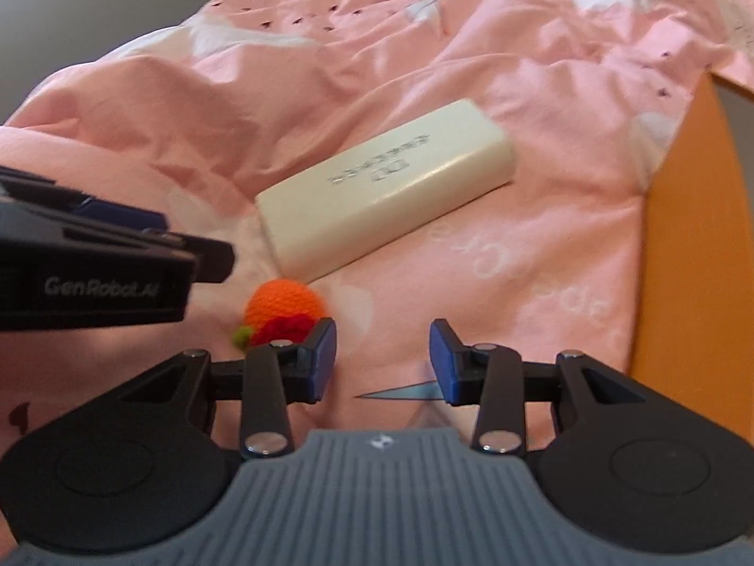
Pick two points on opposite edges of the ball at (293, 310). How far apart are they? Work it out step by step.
Actual size ≈ 4.1 cm
Edge pixels: (243, 317), (324, 306)
Apparent size = √((324 − 243)² + (317 − 306)²) = 82 px
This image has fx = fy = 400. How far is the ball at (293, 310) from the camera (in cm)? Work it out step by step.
Distance from the camera = focal length × actual size / apparent size = 400 × 4.1 / 82 = 20.0 cm
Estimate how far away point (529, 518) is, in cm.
3.7
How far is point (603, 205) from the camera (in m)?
0.235
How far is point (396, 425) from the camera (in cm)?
17.2
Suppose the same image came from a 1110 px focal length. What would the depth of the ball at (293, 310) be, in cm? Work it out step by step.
Distance from the camera = focal length × actual size / apparent size = 1110 × 4.1 / 82 = 55.5 cm
